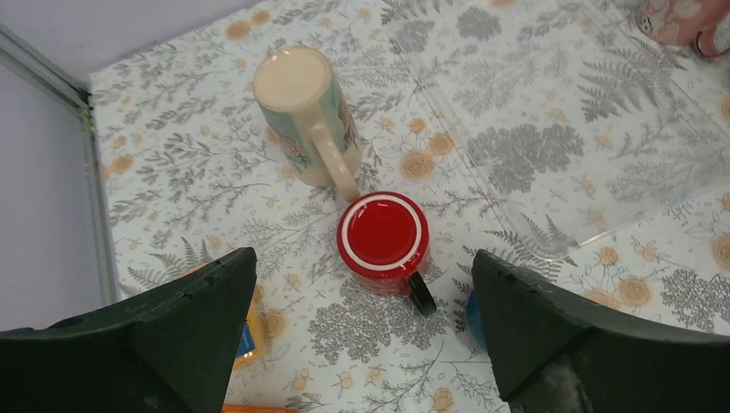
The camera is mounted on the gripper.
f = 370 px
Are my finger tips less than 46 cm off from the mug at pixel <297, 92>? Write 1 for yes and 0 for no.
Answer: 1
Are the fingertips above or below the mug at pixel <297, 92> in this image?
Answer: below
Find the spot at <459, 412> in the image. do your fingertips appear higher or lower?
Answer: higher
